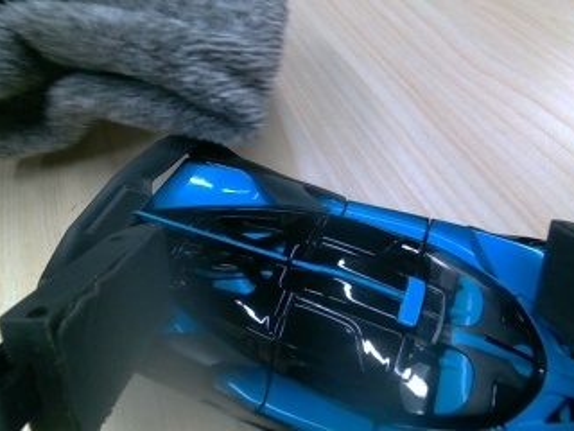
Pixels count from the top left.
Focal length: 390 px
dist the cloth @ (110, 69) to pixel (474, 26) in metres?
0.177 metres
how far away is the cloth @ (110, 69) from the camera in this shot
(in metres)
0.122 metres
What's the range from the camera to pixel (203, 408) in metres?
0.109 metres
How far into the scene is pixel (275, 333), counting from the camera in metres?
0.083 metres
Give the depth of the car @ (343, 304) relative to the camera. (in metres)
0.084 metres
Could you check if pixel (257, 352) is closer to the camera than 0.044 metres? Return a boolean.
False
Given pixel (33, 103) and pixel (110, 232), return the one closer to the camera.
Pixel (110, 232)
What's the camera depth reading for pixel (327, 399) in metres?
0.081 metres
